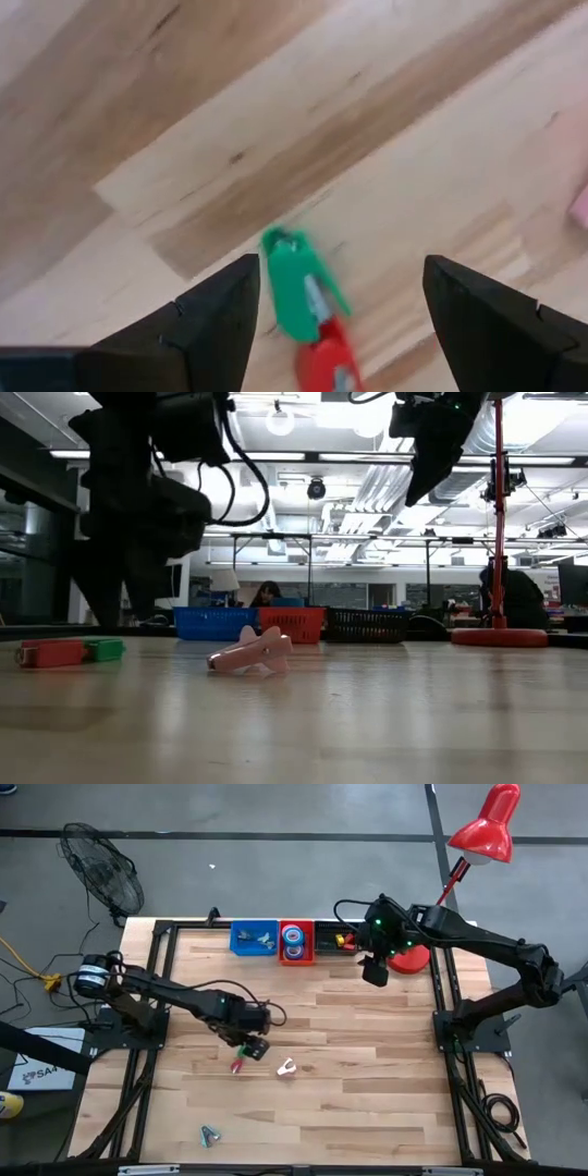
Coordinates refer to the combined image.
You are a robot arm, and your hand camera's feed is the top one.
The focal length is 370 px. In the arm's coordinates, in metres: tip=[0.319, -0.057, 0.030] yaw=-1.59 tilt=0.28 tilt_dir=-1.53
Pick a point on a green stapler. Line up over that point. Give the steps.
Green stapler: at (295, 286)
Where the gripper would land: (314, 240)
Offset right in the image ≈ -0.010 m
Offset up in the image ≈ -0.010 m
Image right, in the arm's axes = (cos(yaw), sin(yaw)) = (cos(-1.59), sin(-1.59)) = (-0.019, -1.000)
Image up, in the arm's axes = (-sin(yaw), cos(yaw)) = (1.000, -0.019)
Move = offset right × image right + offset up × image up = -0.010 × (-0.019, -1.000) + (-0.010) × (1.000, -0.019) = (-0.010, 0.010) m
Target = tip + move = (0.319, -0.057) + (-0.010, 0.010) = (0.309, -0.047) m
Distance to move = √((-0.010)² + 0.010²) = 0.014 m
Already lined up (within 0.02 m)? 0.014 < 0.02, so yes
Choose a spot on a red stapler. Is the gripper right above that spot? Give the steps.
Red stapler: at (327, 371)
Where the gripper would land: (314, 240)
Offset right in the image ≈ 0.002 m
Offset up in the image ≈ -0.049 m
Image right, in the arm's axes = (cos(yaw), sin(yaw)) = (cos(-1.59), sin(-1.59)) = (-0.019, -1.000)
Image up, in the arm's axes = (-sin(yaw), cos(yaw)) = (1.000, -0.019)
Move = offset right × image right + offset up × image up = 0.002 × (-0.019, -1.000) + (-0.049) × (1.000, -0.019) = (-0.049, -0.001) m
Target = tip + move = (0.319, -0.057) + (-0.049, -0.001) = (0.270, -0.058) m
Distance to move = √((-0.049)² + (-0.001)²) = 0.049 m
Lined up (within 0.02 m)? 0.049 ≥ 0.02, so no
